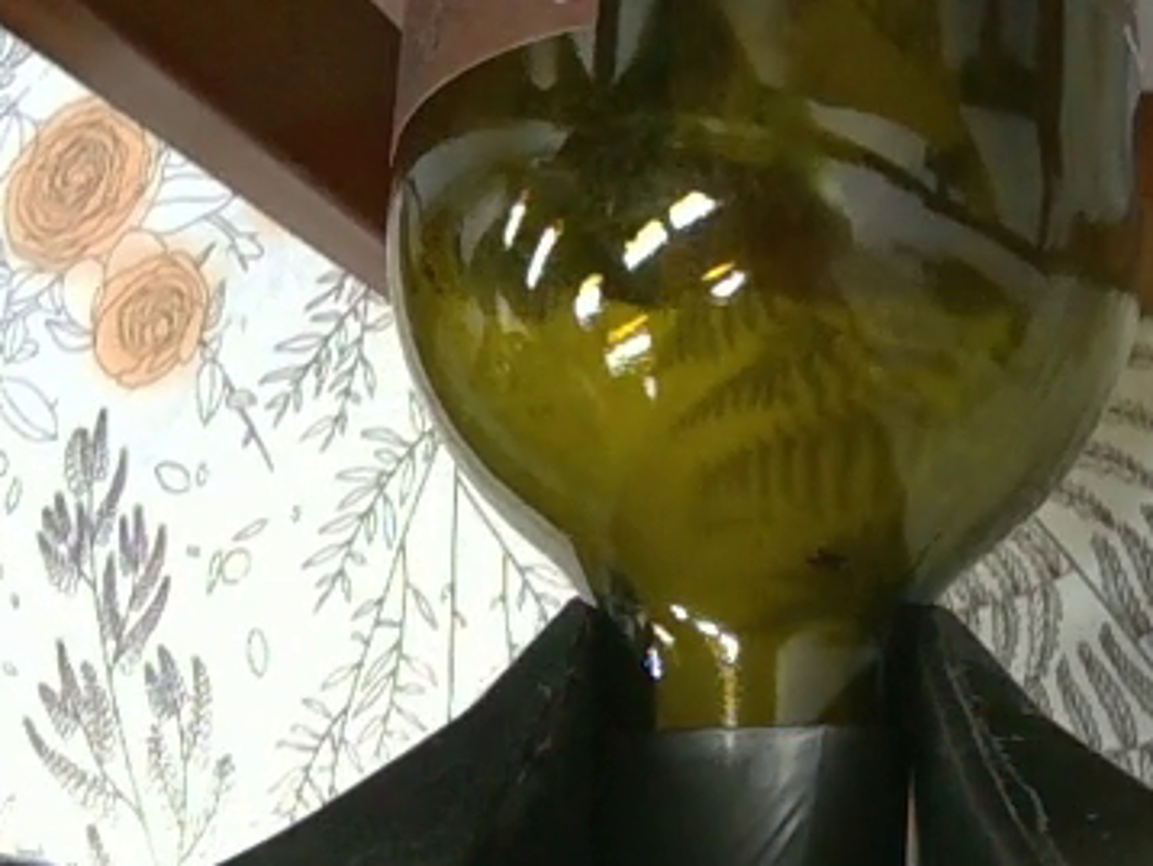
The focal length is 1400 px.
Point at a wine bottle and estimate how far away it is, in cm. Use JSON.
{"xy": [768, 136], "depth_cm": 11.0}
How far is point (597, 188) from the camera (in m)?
0.111
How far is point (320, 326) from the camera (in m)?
0.247
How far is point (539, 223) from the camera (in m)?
0.113
